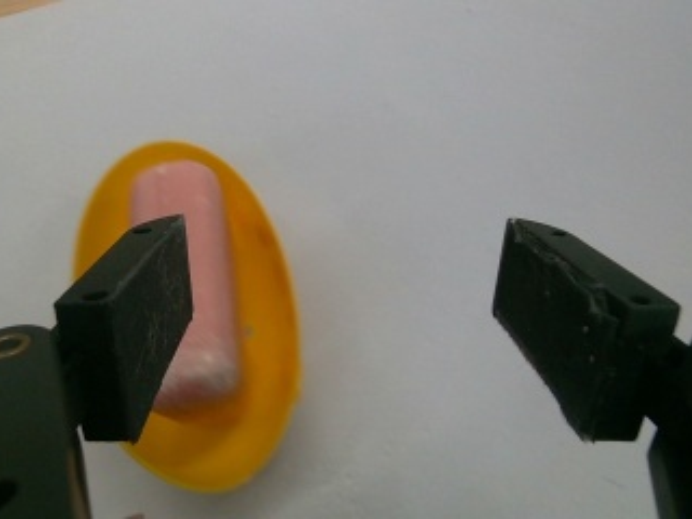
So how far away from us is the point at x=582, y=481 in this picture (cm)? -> ~19.4 centimeters
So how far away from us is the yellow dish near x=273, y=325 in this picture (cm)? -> ~17.1 centimeters
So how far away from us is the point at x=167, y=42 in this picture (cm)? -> ~28.5 centimeters
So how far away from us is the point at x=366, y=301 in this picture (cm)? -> ~22.0 centimeters
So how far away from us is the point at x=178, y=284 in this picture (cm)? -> ~9.7 centimeters
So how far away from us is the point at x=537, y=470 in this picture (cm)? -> ~19.4 centimeters
